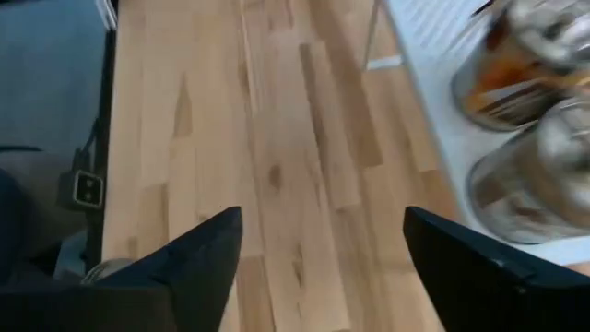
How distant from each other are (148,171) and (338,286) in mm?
316

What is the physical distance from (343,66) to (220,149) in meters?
0.231

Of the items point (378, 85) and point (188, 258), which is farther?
point (378, 85)

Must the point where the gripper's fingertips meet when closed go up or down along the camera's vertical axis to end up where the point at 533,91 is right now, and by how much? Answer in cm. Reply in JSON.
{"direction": "up", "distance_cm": 6.9}

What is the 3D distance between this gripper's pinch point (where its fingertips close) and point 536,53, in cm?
17.4

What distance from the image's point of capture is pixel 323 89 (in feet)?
1.513

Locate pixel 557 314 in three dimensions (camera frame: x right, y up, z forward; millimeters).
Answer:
(44, -26, 51)

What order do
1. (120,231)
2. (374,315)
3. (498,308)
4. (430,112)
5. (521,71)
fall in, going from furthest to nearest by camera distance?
(120,231) → (374,315) → (430,112) → (521,71) → (498,308)

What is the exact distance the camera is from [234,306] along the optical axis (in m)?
0.371

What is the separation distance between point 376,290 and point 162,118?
1.308 ft

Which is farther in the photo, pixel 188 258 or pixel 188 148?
pixel 188 148

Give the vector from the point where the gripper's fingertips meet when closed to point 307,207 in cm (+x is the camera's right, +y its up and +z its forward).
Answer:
(-0.2, -3.7, 29.5)

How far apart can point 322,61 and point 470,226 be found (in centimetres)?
34.1

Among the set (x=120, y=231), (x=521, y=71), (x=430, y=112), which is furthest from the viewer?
(x=120, y=231)

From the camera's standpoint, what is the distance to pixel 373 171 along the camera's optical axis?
1.354 ft

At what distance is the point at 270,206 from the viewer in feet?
1.340

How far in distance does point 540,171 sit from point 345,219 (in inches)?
9.91

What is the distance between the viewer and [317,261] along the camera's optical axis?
0.380m

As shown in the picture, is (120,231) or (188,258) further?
(120,231)

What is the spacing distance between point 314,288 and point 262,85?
0.309 meters

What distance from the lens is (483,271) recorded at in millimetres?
68

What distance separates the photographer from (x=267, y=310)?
36.6 cm

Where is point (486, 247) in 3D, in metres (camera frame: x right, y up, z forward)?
(0.045, -0.020, 0.072)

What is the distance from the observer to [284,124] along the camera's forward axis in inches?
17.63

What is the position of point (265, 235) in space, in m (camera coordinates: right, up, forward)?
(-0.048, -0.093, 0.396)

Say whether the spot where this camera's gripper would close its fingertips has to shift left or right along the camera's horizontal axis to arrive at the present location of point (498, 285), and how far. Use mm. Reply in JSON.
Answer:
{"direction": "right", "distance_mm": 32}

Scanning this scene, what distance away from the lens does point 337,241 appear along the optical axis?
15.22 inches
